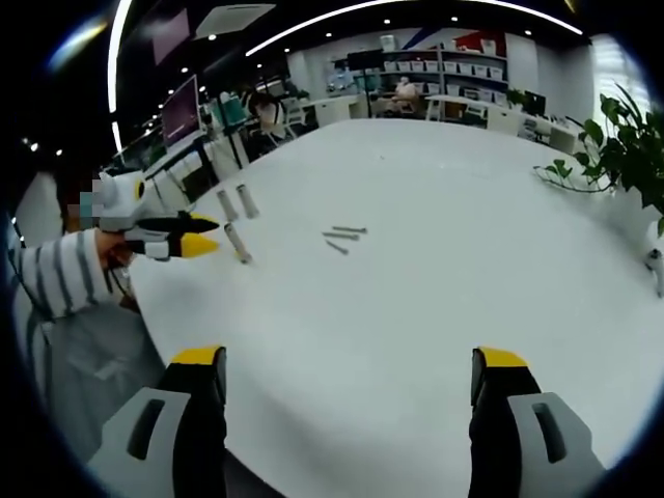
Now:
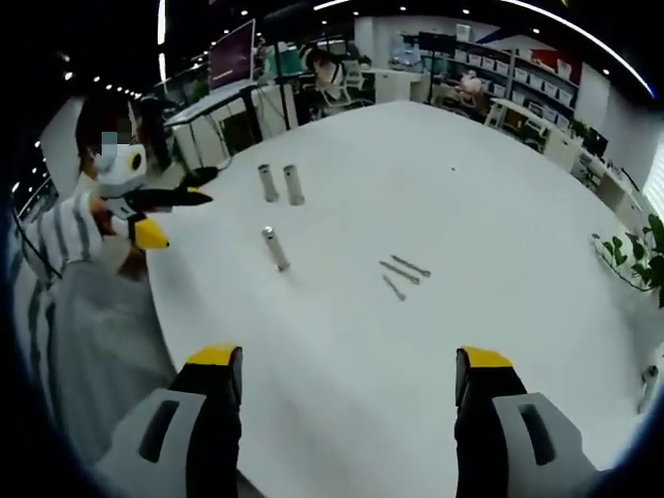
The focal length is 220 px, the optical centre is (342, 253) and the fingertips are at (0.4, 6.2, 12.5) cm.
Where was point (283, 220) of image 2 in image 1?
[244, 230]
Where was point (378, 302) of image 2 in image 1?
[326, 262]
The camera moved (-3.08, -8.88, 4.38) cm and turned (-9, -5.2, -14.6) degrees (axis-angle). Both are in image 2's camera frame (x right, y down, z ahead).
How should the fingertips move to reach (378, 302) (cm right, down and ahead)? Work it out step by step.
Same point in image 1: (326, 262)
Lens distortion: small
Corrected for the turn = (326, 262) rotated by (9, 5.2, 14.6) degrees = (348, 226)
Parallax in y = 226 - 302 = -76 px
Pixels from centre = 226 - 253 = -27 px
Depth = (focal length × move down - pixels from centre × move ahead) / parallax = (220 × (-8.88) - (-27) × 4.38) / (-76) = (-1953.6 - (-118.26)) / (-76) = -1835.34 / (-76) = 24.1 cm
Right of the camera = (x - centre x) × depth / focal length = (378 - 342) × 24.1 / 220 = 3.9 cm
Down from the camera = (y - centre y) × depth / focal length = (302 - 253) × 24.1 / 220 = 5.4 cm
Offset = (right, down, depth) - fingertips = (3.9, 5.4, 24.1) - (0.4, 6.2, 12.5) = (3.5, -0.8, 11.6) cm
Is that point where the fingertips would close? no
